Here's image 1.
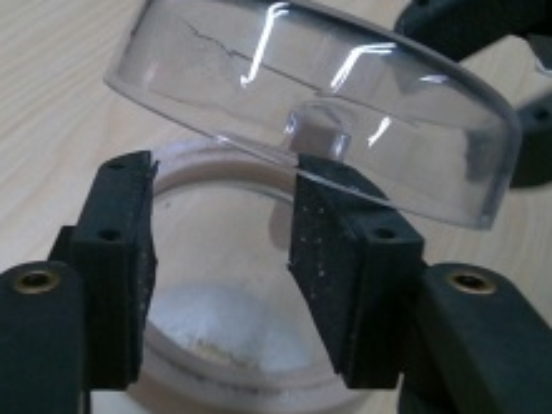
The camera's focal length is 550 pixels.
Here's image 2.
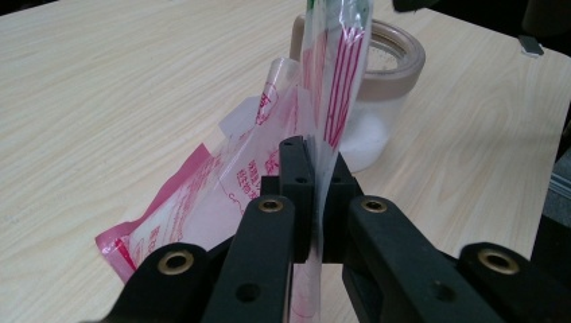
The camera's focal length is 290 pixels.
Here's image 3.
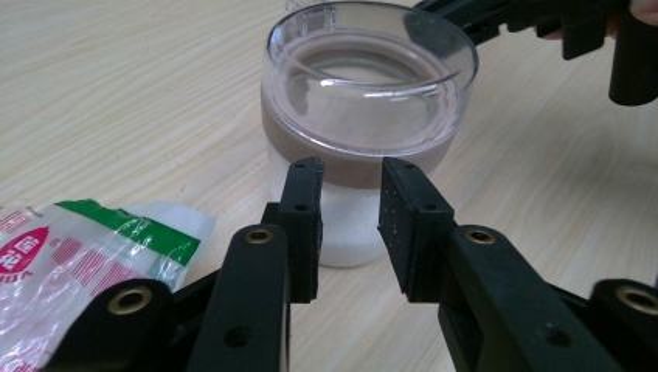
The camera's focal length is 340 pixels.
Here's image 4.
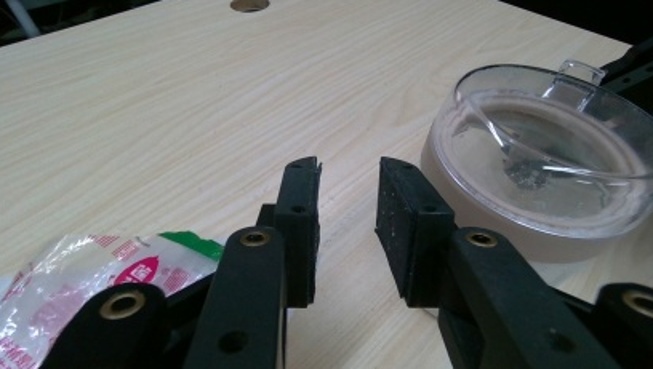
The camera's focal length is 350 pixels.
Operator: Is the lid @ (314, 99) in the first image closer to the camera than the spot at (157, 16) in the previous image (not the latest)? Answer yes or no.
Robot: yes
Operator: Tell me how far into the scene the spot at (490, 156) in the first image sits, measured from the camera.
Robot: 9.7 centimetres
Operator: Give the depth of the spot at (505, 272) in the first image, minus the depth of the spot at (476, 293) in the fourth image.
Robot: 21.1 centimetres
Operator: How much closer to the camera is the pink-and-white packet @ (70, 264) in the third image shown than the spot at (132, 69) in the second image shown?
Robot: 17.2 centimetres
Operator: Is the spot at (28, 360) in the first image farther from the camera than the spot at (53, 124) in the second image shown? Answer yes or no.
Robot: no
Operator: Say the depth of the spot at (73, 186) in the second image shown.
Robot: 21.3 centimetres
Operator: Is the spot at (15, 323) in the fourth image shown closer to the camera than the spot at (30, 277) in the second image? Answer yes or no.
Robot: yes
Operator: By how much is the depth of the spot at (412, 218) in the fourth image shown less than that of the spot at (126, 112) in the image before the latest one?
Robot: 15.8 centimetres
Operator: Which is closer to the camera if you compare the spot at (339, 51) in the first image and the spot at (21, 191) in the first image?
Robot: the spot at (339, 51) in the first image
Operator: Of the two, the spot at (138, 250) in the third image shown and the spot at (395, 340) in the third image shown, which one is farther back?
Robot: the spot at (395, 340) in the third image shown
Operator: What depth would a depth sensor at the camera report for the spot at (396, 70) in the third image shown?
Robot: 14.7 centimetres
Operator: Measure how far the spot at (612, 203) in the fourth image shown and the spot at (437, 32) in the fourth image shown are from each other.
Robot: 31.5 centimetres
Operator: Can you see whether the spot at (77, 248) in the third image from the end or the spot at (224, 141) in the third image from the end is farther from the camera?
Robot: the spot at (224, 141) in the third image from the end
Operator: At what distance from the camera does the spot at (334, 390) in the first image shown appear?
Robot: 11.1 centimetres
